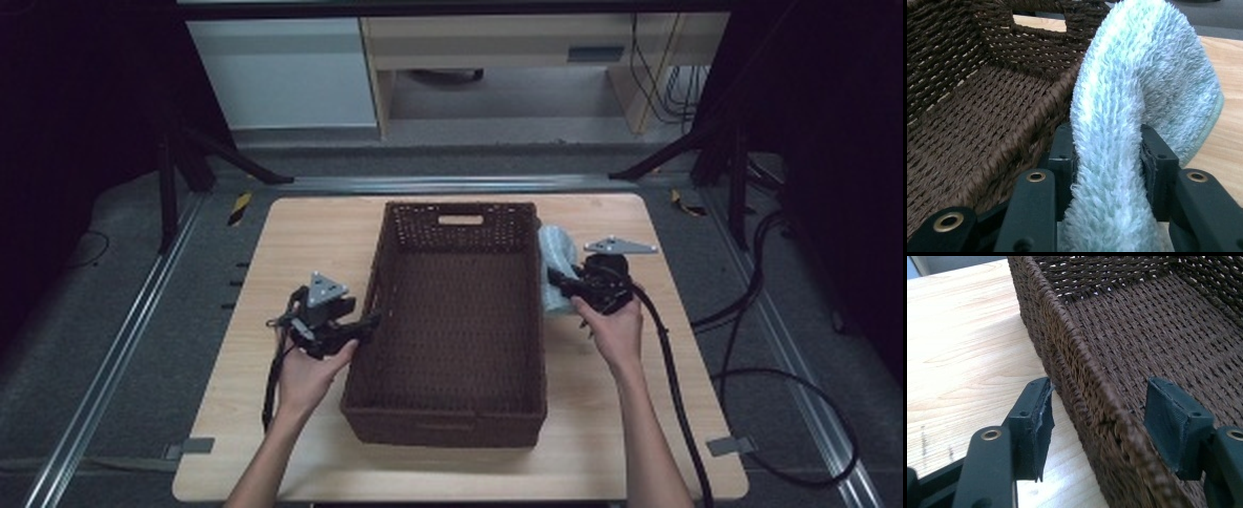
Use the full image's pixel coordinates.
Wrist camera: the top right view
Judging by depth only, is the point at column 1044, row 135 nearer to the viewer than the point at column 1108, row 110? No.
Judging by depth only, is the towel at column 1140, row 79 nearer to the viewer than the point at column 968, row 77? Yes.
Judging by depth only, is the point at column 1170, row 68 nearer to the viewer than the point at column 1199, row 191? No.
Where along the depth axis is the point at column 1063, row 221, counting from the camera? Around 7.6 cm.
